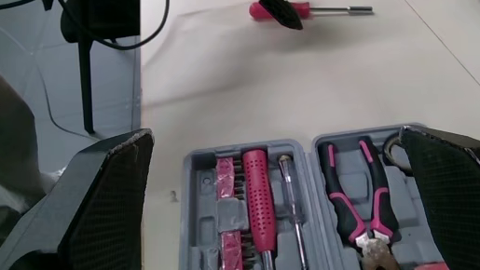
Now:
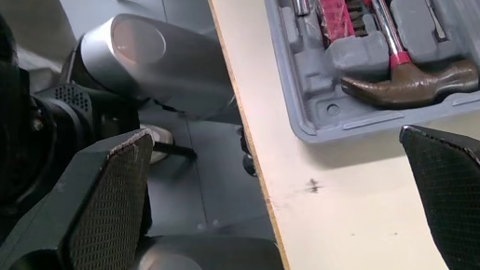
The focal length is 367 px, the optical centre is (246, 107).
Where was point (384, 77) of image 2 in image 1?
out of view
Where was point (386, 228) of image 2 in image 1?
out of view
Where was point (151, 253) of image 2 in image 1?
out of view
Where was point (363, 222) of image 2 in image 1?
out of view
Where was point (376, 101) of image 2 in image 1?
out of view
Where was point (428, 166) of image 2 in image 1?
on the gripper
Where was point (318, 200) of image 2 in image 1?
out of view
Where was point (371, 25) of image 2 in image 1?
out of view
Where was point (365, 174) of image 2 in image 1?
out of view
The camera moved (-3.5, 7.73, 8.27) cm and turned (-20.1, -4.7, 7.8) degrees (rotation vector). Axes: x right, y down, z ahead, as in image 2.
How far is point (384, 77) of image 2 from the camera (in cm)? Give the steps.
Same point in image 1: out of view, so can't triangulate
Depth ≈ 22.8 cm
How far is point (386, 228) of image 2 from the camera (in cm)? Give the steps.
Same point in image 1: out of view, so can't triangulate
Depth ≈ 20.6 cm
